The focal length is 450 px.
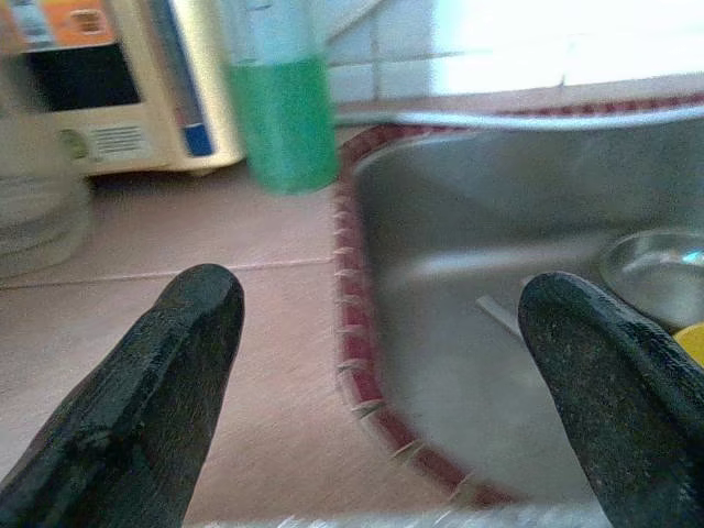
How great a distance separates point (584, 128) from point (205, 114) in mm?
312

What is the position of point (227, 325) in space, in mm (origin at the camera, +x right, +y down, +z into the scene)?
(-25, 12, 91)

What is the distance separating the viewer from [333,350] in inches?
7.38

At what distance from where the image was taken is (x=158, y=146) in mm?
285

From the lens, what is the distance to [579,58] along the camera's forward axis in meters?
0.44

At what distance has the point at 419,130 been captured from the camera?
390 millimetres

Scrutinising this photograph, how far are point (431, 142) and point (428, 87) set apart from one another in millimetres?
91

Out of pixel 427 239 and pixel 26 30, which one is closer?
pixel 26 30

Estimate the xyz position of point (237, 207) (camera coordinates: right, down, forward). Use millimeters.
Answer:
(-75, -37, 292)

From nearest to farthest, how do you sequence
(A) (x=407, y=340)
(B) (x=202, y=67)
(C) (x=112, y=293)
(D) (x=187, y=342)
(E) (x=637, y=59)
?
(D) (x=187, y=342) → (C) (x=112, y=293) → (B) (x=202, y=67) → (A) (x=407, y=340) → (E) (x=637, y=59)

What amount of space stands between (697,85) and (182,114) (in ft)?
1.51

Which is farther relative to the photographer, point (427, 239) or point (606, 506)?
point (427, 239)

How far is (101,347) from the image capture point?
7.88 inches

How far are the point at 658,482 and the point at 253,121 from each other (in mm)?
265

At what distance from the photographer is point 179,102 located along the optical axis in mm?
270

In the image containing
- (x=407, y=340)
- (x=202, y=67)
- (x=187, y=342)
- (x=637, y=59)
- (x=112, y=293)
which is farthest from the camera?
(x=637, y=59)

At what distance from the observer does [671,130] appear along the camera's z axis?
0.39 meters

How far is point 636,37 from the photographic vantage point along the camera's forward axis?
42.9 centimetres

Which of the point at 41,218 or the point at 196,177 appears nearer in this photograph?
the point at 41,218

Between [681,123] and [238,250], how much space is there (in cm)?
39.2

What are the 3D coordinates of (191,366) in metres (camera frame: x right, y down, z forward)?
(-0.026, 0.017, 0.074)

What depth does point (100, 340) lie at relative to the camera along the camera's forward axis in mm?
203

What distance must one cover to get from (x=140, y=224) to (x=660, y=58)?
1.655ft
